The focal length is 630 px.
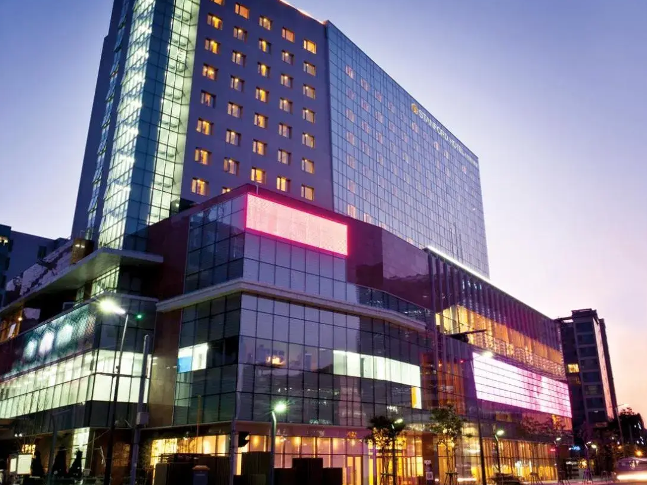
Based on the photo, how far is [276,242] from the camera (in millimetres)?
52011

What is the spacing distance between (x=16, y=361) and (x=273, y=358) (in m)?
39.8

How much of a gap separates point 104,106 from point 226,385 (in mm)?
47730

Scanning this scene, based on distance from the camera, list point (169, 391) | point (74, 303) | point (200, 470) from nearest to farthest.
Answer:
1. point (200, 470)
2. point (169, 391)
3. point (74, 303)

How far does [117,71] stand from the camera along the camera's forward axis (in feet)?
258

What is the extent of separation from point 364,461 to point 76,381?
1028 inches

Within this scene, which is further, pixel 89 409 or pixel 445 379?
pixel 445 379

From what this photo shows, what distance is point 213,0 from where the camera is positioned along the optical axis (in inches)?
3103

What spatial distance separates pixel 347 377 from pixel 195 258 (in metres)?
16.6

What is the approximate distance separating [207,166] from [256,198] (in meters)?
21.7

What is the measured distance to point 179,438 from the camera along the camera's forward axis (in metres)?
51.0

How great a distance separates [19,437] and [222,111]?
40870 millimetres

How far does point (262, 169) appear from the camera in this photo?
2981 inches

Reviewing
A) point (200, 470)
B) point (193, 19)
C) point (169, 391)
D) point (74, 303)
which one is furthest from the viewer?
point (193, 19)

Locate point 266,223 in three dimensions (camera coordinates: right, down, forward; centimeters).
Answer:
(-465, -156, 5171)

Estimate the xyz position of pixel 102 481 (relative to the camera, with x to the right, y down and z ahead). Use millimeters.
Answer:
(-16317, 17624, 47305)

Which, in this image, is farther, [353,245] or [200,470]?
[353,245]

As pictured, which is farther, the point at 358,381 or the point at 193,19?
the point at 193,19

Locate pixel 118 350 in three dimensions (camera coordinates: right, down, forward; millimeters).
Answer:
(-17373, 9111, 53927)

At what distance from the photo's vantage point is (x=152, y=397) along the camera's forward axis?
177 ft

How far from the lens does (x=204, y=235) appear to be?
180ft

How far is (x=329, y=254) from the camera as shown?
55755 mm

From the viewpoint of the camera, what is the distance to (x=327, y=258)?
55.4m
